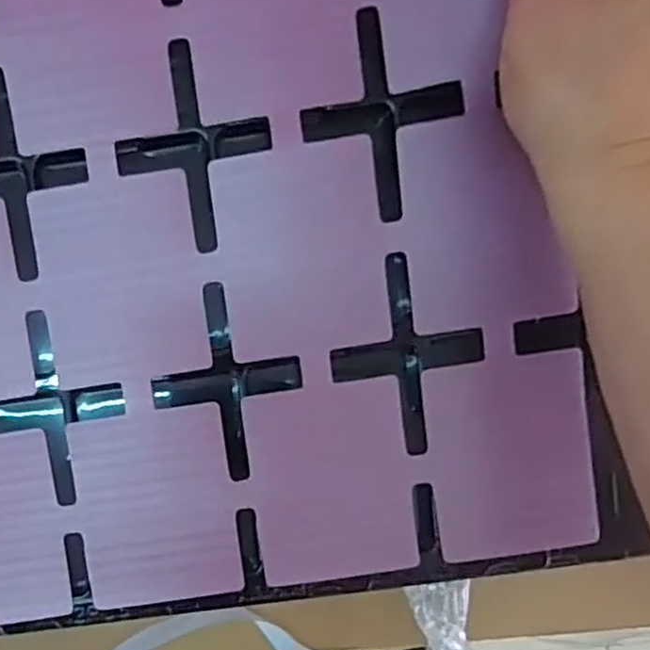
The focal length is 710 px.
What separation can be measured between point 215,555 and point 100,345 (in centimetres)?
11.2

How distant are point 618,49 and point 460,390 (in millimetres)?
139

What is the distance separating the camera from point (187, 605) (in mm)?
314

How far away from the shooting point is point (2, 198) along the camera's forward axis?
1.023ft

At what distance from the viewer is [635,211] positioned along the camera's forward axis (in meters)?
0.278

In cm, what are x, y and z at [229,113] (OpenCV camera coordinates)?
(-4.6, -9.0, 33.3)

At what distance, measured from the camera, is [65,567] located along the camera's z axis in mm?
302

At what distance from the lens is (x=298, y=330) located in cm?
33.2

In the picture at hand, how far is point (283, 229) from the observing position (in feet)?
1.098

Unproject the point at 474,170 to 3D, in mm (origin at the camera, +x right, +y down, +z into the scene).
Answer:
(59, -62, 348)

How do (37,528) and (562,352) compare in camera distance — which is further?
(562,352)

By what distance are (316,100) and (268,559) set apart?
207mm

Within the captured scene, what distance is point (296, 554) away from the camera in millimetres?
324

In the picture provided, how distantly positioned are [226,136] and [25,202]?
3.71 inches

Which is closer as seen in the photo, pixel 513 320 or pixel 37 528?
pixel 37 528

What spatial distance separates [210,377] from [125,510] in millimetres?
74

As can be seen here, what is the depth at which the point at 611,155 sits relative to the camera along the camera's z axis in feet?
0.929

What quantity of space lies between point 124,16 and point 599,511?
12.16 inches

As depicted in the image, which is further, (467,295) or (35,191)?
(467,295)

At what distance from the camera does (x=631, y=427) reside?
0.967ft

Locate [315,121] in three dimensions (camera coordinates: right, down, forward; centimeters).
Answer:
(-0.9, -8.5, 33.9)
